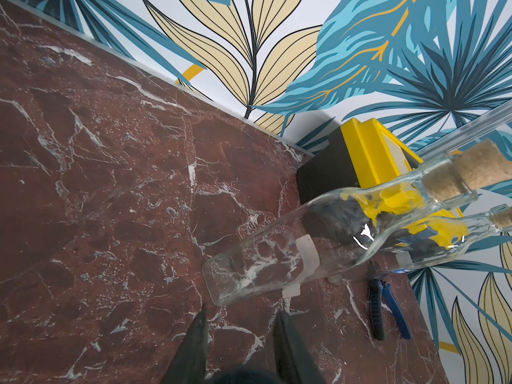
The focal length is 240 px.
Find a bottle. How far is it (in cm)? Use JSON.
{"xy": [332, 233], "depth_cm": 17.2}
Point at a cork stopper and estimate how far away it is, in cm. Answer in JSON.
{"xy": [479, 167], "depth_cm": 12.4}
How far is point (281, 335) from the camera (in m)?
0.083
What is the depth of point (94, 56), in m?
0.342
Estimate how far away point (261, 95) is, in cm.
50.2
